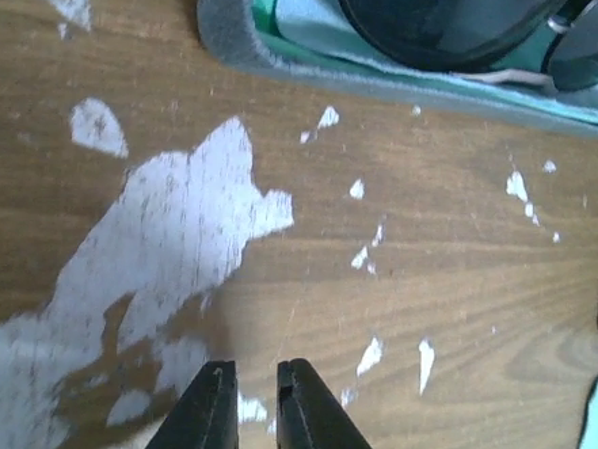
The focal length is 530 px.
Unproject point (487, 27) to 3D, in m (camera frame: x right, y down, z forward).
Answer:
(0.037, -0.039, 0.107)

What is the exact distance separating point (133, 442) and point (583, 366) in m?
0.194

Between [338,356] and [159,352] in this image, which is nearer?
[159,352]

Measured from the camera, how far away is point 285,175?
0.103 m

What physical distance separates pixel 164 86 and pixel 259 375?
0.197 feet

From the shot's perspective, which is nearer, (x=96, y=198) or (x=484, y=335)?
(x=96, y=198)

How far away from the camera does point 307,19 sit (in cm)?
9.6

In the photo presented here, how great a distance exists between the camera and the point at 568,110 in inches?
5.21

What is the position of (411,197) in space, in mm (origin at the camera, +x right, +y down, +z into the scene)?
(27, -7, 130)

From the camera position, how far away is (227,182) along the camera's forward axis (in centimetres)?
9.4

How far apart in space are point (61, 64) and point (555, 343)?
0.629 feet

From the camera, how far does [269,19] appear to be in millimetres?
91

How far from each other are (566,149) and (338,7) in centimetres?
11.2

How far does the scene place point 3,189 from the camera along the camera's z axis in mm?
70

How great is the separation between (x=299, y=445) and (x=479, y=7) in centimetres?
8.8

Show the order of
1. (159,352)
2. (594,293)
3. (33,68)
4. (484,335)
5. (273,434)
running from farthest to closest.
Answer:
(594,293) > (484,335) > (273,434) > (159,352) > (33,68)

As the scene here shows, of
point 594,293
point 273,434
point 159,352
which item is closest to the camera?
point 159,352

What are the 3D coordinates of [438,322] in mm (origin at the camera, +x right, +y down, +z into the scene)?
(37, 26, 148)

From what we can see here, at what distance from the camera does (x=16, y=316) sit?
2.96 inches

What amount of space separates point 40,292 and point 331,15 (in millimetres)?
70

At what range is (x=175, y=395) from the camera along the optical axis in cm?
9.6

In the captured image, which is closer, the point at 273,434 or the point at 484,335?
the point at 273,434

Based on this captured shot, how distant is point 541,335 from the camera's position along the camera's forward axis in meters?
0.192
